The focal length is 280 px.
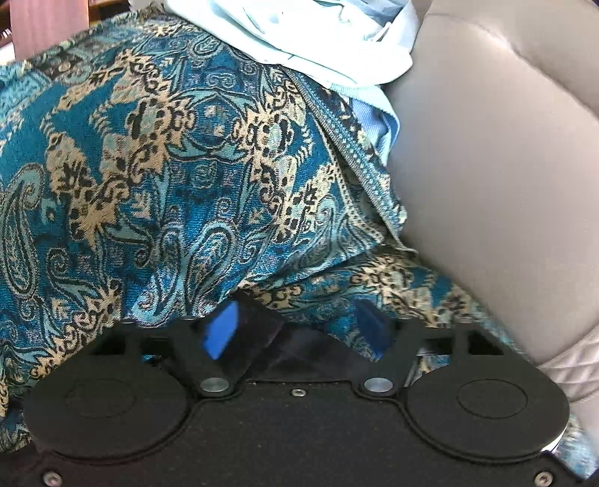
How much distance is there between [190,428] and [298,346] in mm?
135

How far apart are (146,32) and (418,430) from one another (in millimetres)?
306

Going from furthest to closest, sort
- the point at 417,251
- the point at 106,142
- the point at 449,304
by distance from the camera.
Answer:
1. the point at 417,251
2. the point at 449,304
3. the point at 106,142

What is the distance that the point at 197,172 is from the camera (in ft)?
0.550

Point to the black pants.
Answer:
(262, 329)

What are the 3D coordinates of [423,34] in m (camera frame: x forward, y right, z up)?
(0.228, 0.138, 0.224)

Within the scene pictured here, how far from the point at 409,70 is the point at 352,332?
260 mm

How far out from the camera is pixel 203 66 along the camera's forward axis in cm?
17.7

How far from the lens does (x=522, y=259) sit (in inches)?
7.34

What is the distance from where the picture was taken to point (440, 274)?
0.252m

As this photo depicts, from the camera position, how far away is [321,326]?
20.1 cm

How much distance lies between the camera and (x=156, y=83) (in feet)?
0.516

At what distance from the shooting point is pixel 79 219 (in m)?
0.127

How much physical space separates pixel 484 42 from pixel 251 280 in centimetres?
31.5

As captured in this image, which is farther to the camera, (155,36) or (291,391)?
(155,36)

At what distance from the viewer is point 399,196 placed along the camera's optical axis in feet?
0.868

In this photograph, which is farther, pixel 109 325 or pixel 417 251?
pixel 417 251

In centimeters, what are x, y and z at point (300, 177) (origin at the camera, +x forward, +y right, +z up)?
(21.1, 0.1, 4.5)
